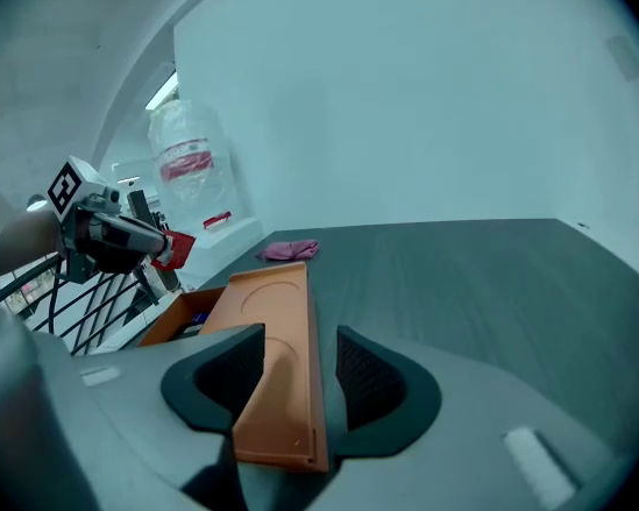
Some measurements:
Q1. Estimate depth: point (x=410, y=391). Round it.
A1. around 5 cm

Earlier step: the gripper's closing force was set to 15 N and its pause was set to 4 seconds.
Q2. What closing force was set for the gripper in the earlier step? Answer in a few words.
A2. 15 N

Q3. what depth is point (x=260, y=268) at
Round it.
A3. around 46 cm

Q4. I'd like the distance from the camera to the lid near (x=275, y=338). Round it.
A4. around 16 cm

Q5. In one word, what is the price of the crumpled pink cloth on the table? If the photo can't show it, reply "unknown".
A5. Unknown

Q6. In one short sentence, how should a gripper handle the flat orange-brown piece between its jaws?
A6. Grip it gently by its edges and keep it level while moving it.

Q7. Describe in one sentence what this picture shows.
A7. A gripper with dark jaws is at a flat orange-brown piece on a dark table, with a crumpled pink cloth further back and another hand-held gripper at the left.

